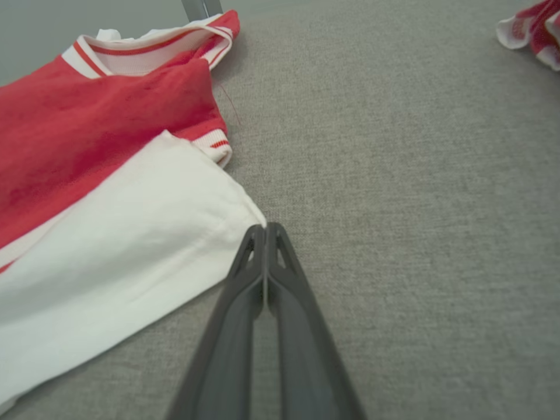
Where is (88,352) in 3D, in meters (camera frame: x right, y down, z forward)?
(-0.070, 0.052, 0.098)

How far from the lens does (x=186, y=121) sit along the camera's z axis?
0.461ft

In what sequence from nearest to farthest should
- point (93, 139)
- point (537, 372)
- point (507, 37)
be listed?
1. point (537, 372)
2. point (93, 139)
3. point (507, 37)

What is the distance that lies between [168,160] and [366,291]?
0.095 meters

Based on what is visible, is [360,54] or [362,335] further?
[360,54]

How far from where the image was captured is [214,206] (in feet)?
0.365

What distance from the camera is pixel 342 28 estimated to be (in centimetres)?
21.5

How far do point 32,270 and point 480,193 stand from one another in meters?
0.174

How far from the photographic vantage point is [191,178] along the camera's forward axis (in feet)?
0.385

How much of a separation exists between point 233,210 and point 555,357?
0.109m

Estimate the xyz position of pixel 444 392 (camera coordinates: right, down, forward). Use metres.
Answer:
(0.046, 0.052, 0.083)

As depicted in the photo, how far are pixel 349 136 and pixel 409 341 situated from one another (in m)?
0.091

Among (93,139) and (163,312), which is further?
(93,139)

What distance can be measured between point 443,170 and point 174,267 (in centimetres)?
11.6

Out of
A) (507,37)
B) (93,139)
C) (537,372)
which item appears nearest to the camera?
(537,372)

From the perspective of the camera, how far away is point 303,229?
11.6cm

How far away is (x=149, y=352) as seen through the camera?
0.098 metres

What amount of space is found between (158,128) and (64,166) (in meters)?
0.048

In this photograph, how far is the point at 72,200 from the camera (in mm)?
127

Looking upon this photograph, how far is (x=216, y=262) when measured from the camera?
109 millimetres

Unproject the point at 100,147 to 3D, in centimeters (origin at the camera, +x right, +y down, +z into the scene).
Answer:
(-8.6, -3.0, 13.0)

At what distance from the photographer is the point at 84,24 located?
0.547 m
